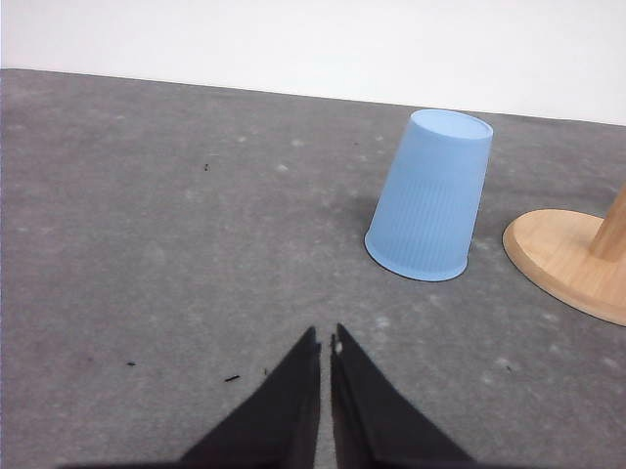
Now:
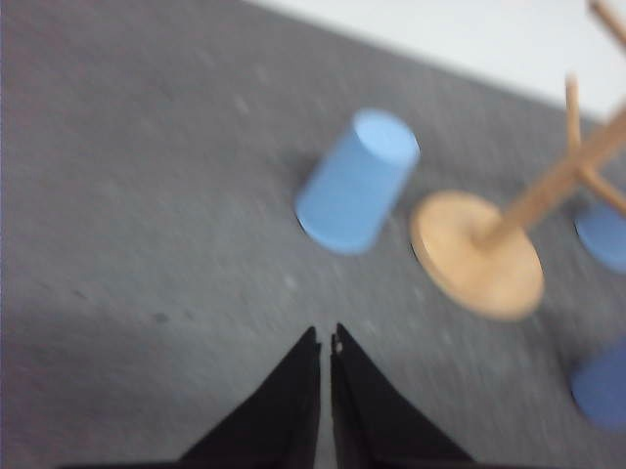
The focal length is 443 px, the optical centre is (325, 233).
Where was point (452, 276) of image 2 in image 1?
[582, 287]
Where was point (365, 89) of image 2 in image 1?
hidden
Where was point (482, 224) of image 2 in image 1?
[588, 229]
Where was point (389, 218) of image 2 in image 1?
[477, 243]
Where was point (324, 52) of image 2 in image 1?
[355, 120]
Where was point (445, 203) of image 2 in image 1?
[536, 219]
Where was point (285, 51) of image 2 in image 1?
[317, 124]
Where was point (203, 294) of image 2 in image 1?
[278, 346]
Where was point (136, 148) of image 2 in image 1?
[181, 214]
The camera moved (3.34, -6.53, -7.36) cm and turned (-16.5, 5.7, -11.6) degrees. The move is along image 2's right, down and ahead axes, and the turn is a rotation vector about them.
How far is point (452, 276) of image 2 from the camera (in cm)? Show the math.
In image 1: (582, 287)
Lens distortion: small
Corrected for the turn = (582, 287) rotated by (16.5, -5.7, 11.6) degrees = (522, 204)
Parallax in y = 204 - 276 = -72 px
Pixels from centre = 204 - 233 = -29 px
Depth = (focal length * move down - pixels from centre * move ahead) / parallax = (443 * (-6.53) - (-29) * (-7.36)) / (-72) = (-2892.79 - 213.44) / (-72) = -3106.23 / (-72) = 43.1 cm
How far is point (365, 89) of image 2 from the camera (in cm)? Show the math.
In image 1: hidden, so can't triangulate
Depth ~ 60.5 cm
